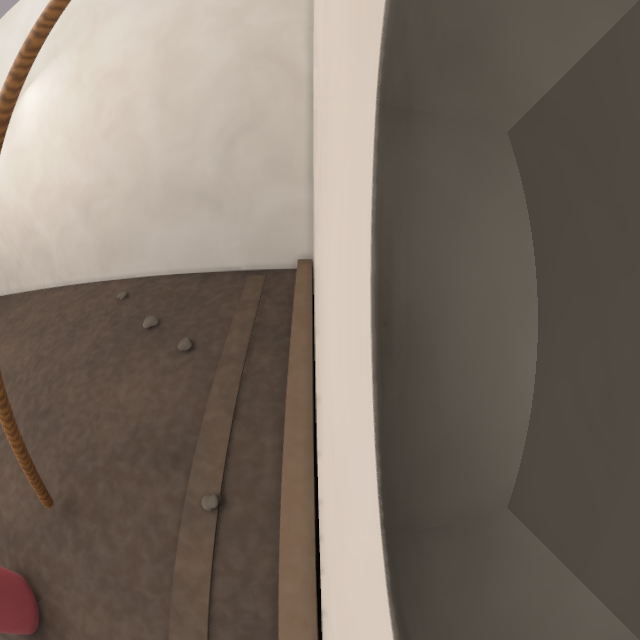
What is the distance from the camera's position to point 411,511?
33.9cm

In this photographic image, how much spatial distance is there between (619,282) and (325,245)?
141 mm

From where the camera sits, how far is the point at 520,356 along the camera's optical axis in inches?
6.24

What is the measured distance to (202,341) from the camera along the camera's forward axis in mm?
1076

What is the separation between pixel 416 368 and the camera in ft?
1.223

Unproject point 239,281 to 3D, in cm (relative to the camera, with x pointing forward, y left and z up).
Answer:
(144.5, 43.4, 20.8)

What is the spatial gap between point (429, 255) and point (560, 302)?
0.696ft

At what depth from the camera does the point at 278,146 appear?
3.684 ft

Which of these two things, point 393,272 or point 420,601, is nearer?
point 420,601

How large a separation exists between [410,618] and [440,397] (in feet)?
1.284

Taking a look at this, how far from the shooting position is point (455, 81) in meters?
0.183

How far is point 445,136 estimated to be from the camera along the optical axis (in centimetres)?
23.4

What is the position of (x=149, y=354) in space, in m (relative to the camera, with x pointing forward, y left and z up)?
(1.005, 0.714, -0.144)

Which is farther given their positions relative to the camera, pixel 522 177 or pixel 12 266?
pixel 12 266

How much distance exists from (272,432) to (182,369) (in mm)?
445

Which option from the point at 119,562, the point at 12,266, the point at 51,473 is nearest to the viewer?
the point at 119,562

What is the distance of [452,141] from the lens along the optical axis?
8.76 inches

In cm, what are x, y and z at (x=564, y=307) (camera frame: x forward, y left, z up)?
(11.7, -14.1, 0.7)

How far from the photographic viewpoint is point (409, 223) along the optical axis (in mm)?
383

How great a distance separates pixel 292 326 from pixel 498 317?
35.81 inches

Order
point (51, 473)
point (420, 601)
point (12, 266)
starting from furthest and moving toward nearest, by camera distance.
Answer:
1. point (12, 266)
2. point (51, 473)
3. point (420, 601)

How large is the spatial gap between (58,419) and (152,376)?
0.480m

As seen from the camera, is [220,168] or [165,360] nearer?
[165,360]
